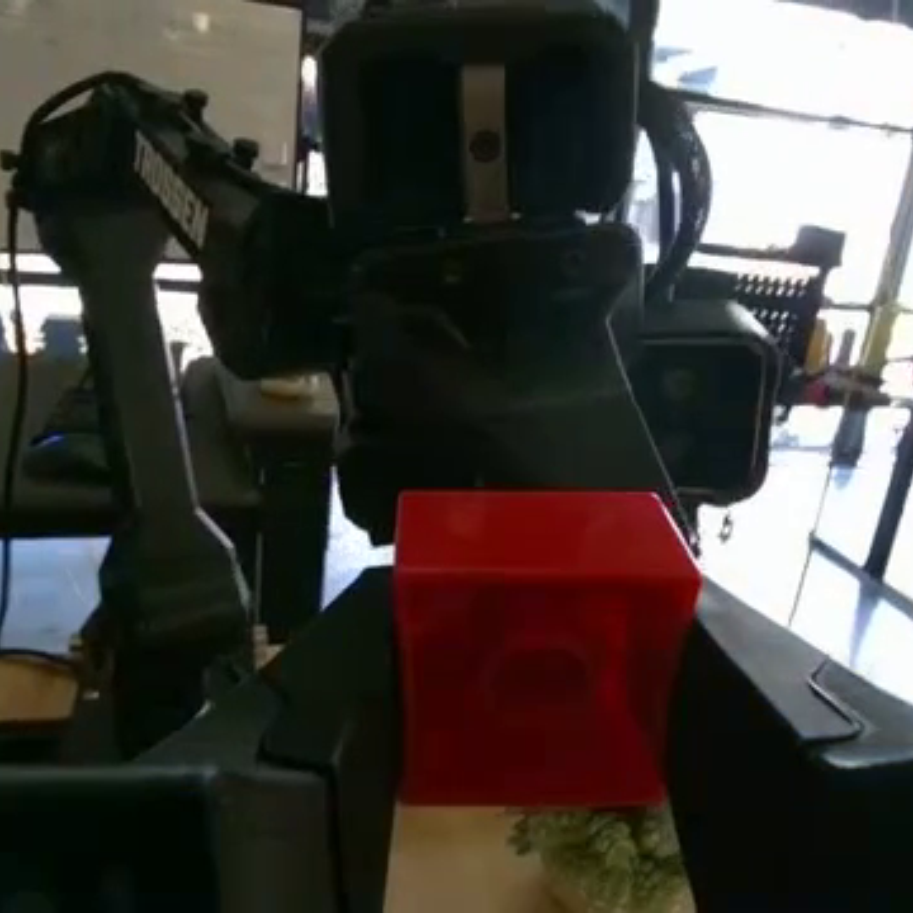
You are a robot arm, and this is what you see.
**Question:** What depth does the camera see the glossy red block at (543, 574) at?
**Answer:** It's roughly 8.4 cm from the lens.

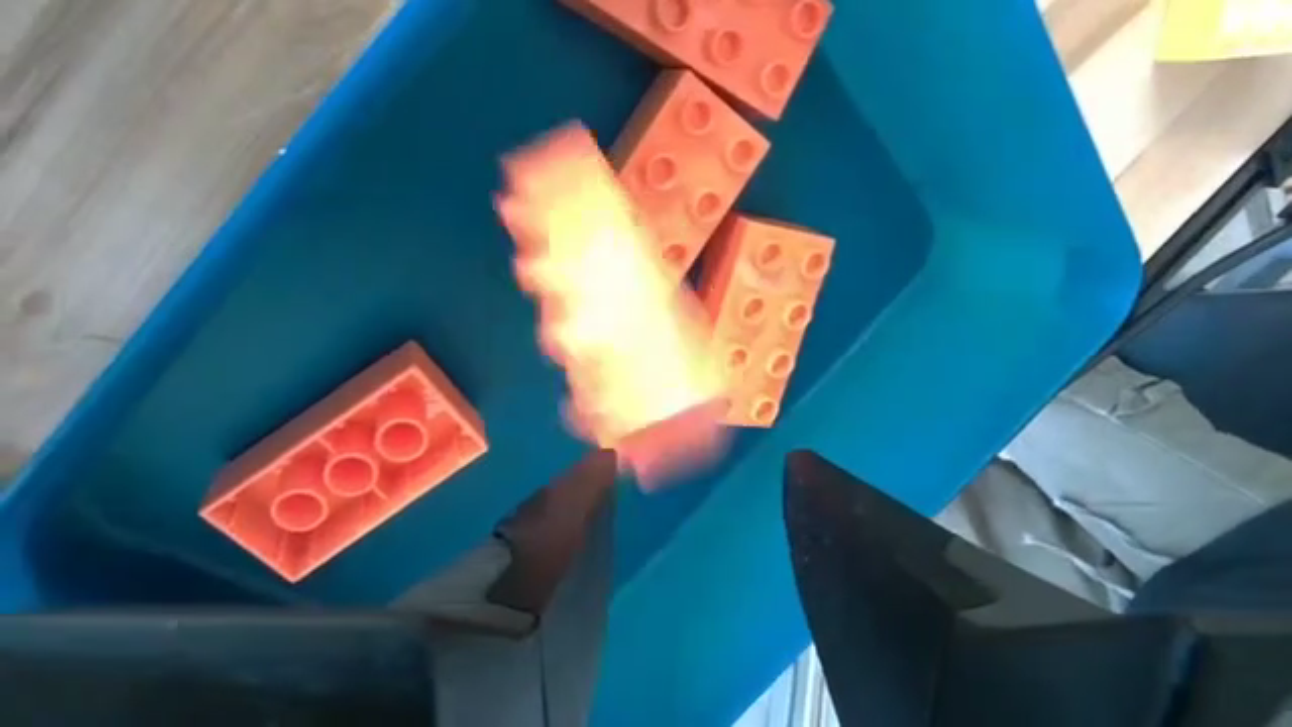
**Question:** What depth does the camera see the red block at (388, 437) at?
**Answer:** It's roughly 17.0 cm from the lens.

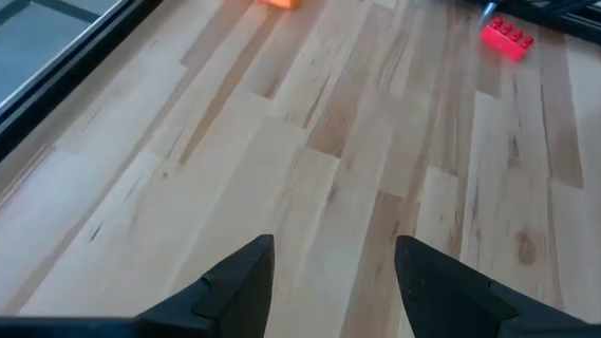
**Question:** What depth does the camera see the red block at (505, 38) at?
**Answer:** It's roughly 46.6 cm from the lens.

